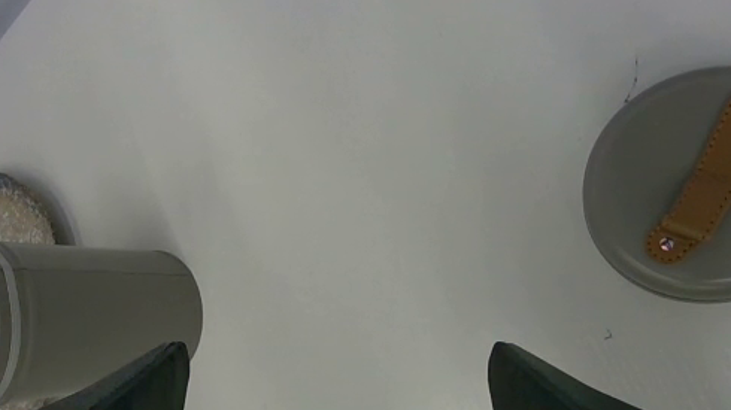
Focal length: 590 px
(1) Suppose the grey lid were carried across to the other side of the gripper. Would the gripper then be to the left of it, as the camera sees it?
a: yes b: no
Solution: b: no
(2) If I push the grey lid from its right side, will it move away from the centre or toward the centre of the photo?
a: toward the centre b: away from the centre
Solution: a: toward the centre
